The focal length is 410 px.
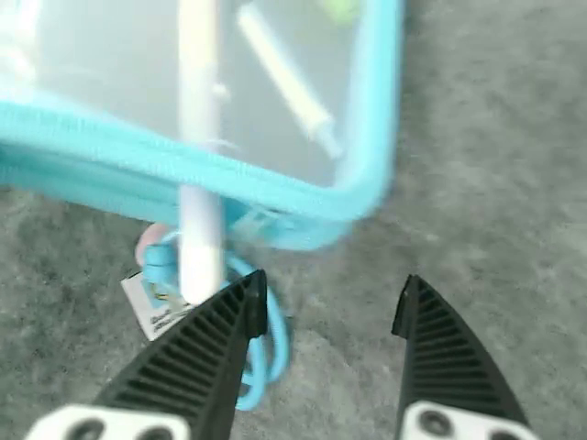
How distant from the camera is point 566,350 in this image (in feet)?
0.642

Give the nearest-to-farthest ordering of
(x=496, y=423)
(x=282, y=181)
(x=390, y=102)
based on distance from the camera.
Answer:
(x=496, y=423)
(x=282, y=181)
(x=390, y=102)

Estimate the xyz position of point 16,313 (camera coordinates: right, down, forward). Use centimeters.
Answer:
(-13.1, 4.3, 19.0)

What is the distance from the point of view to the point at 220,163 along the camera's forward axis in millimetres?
129

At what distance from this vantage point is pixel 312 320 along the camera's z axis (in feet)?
0.633

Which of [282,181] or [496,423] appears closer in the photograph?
[496,423]

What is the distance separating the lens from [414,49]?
20.0cm

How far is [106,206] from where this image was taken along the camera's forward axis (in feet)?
0.510

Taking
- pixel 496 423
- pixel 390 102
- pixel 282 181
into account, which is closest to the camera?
pixel 496 423

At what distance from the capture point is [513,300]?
0.196 meters

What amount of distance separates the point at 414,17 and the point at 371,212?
9.7 cm

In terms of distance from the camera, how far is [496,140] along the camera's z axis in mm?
199

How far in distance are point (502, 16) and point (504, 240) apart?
4.31 inches

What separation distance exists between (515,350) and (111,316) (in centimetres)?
18.8

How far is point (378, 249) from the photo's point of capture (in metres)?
0.195

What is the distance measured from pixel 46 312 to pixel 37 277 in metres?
0.017

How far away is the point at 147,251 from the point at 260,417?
9.8 cm

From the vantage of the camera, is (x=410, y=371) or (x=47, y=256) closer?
(x=410, y=371)

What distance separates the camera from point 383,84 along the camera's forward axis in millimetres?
182

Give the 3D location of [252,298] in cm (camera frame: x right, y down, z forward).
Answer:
(-1.4, 2.2, 11.7)

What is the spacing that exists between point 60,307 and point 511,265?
21.0 cm

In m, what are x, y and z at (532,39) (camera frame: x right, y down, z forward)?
(0.113, -0.088, 0.203)

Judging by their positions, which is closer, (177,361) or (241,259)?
(177,361)
